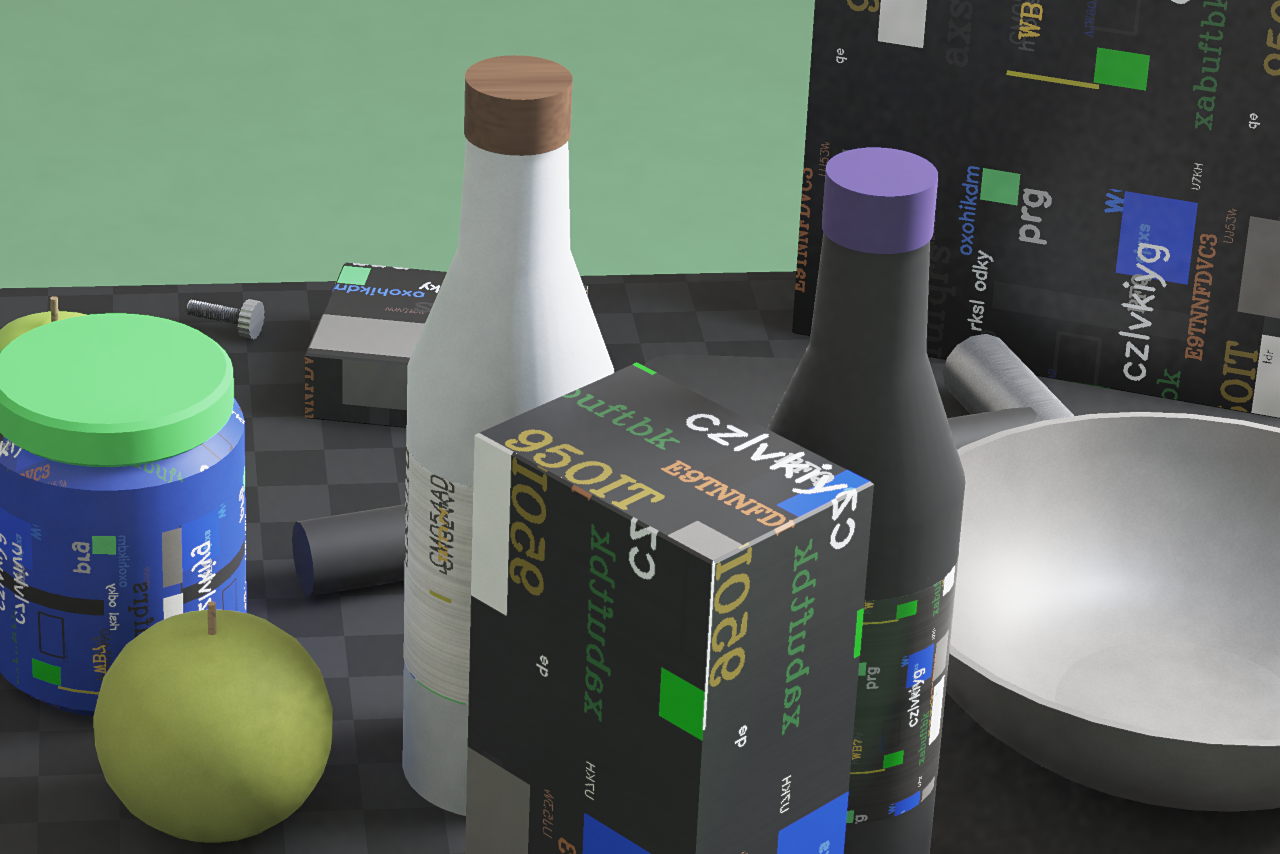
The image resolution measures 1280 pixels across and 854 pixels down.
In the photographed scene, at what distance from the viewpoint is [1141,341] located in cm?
138.0

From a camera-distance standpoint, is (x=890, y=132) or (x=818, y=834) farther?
(x=890, y=132)

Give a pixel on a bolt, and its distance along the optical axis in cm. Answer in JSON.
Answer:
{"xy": [241, 317], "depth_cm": 139.2}

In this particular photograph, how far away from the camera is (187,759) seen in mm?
1088

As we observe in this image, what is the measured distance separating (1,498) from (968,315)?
0.40 m

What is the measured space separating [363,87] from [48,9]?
1.182ft

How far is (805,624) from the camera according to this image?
991 millimetres

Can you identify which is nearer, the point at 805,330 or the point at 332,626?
the point at 332,626

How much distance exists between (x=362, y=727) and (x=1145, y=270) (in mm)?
359

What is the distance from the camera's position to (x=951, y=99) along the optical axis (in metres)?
1.36

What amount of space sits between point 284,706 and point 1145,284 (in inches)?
16.37

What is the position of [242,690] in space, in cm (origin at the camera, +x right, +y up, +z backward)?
(-11.5, -7.6, -109.2)

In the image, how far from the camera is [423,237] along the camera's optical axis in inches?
132.65

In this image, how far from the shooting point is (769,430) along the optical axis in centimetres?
101.1

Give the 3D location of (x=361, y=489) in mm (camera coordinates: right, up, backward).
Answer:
(-96, -22, -1308)

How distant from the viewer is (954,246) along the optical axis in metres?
1.38

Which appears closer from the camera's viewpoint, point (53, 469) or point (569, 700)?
point (569, 700)

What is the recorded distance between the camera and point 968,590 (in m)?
1.22
